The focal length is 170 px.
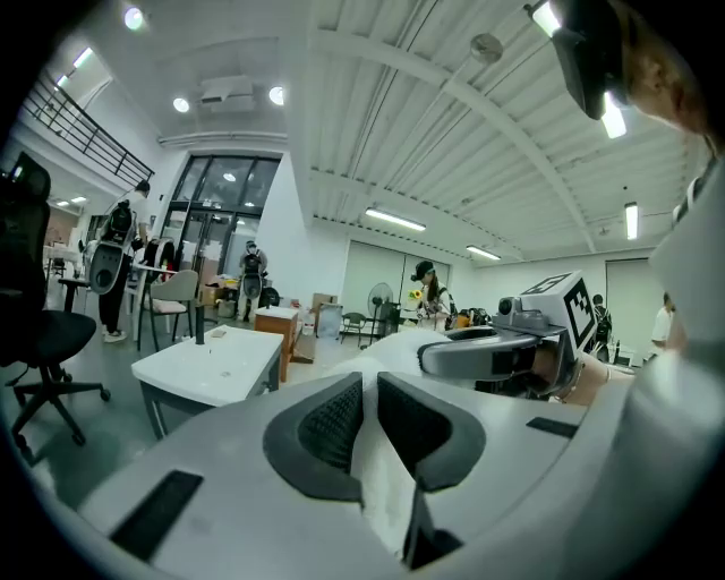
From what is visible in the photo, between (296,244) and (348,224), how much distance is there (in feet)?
4.805

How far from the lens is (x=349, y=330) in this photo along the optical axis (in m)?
4.077

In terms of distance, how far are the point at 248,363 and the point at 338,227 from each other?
14.027 feet

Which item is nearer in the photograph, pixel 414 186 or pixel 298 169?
pixel 298 169

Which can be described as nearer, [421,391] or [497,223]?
[421,391]

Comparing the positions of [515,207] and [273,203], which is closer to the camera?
[515,207]

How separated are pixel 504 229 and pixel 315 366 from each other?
177.83 inches

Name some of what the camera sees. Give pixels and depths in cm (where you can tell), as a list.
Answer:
- high white ribbed ceiling (453, 126)
- white work table (216, 363): 48.7 cm
- black office chair (47, 339)

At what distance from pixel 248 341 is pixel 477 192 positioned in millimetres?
3242

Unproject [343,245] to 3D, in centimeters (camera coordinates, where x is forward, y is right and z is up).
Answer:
(441.7, -61.3, 118.8)

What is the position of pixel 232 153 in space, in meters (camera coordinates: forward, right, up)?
(3.445, -3.936, 4.020)

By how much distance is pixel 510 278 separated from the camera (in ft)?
14.696

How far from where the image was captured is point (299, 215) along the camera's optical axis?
402.8 centimetres

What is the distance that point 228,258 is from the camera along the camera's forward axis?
380.0cm

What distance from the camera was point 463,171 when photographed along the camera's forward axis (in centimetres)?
182.2

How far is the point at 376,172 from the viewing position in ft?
7.352

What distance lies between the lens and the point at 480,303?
5277 millimetres

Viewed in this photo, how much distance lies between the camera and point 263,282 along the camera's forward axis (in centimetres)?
308.6
